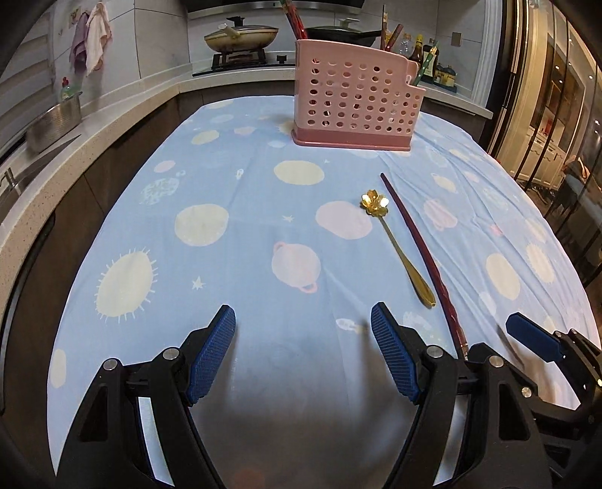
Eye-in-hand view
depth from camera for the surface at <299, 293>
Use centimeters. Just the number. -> 14.8
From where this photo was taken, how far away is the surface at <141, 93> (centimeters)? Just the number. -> 50.6
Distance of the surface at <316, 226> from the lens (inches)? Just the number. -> 7.4
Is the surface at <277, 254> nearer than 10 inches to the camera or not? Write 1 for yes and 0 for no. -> 1
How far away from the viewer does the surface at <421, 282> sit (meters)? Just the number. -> 0.154
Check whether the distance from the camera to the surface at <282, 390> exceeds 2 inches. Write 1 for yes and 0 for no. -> 1
